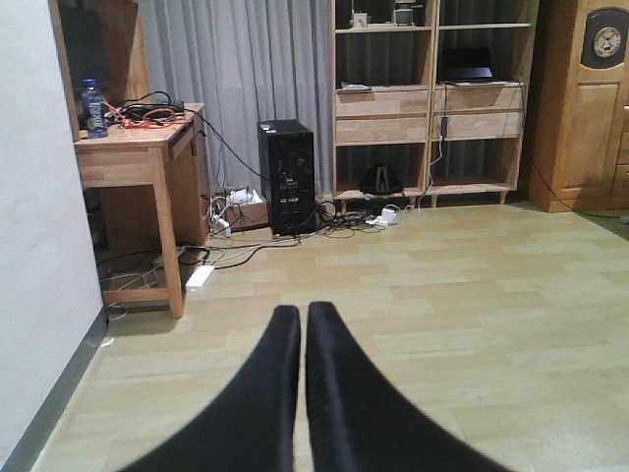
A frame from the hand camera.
lens-to-black computer tower at pixel (286, 177) distance: 2.7m.
lens-to-shelf at pixel (383, 103) distance: 2.9m.
lens-to-wooden cabinet at pixel (580, 98) distance: 2.8m.
